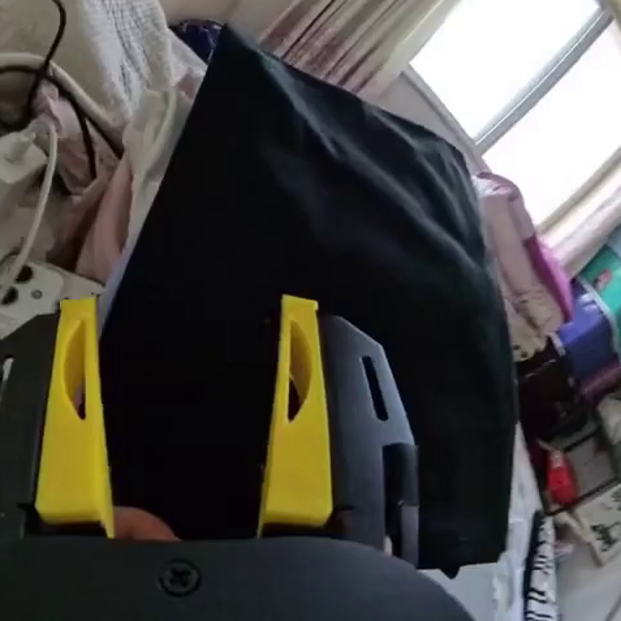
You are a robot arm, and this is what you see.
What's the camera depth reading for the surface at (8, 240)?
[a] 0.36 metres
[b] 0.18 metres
[b]
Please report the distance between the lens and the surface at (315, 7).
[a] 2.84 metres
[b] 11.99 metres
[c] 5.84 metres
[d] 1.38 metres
[d]
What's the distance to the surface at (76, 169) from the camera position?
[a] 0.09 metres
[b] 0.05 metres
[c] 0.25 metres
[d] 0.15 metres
[c]
